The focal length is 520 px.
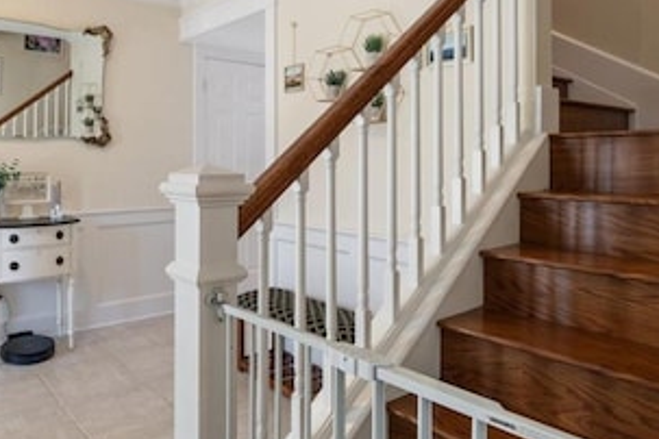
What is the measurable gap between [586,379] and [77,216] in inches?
115

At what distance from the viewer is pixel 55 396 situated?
2.38m

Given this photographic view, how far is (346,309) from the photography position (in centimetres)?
265

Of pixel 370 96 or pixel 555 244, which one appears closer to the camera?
pixel 370 96

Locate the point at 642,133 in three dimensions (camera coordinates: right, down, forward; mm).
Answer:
(921, -291, 1921)

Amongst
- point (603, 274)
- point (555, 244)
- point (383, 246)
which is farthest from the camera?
point (383, 246)

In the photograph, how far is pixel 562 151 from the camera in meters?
2.08

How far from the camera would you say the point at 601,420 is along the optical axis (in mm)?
1417

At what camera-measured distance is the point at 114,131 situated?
3.36m

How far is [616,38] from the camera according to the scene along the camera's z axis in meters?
3.08

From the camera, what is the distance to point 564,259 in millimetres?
1722

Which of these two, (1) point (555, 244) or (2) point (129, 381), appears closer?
(1) point (555, 244)

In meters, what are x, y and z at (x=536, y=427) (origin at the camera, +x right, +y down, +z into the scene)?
(0.22, 0.23, 0.71)

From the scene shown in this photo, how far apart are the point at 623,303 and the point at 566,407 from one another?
32 centimetres

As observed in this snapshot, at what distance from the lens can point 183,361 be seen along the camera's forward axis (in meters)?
1.18

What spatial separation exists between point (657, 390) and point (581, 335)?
11.0 inches

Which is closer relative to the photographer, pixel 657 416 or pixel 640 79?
pixel 657 416

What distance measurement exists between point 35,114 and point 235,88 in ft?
5.53

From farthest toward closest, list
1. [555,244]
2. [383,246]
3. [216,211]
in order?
1. [383,246]
2. [555,244]
3. [216,211]

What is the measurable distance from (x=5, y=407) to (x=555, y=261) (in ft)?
7.62

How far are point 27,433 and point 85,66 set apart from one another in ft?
7.45

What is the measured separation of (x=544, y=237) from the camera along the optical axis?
6.33 feet

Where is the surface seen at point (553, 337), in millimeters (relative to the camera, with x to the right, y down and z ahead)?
(528, 289, 1572)
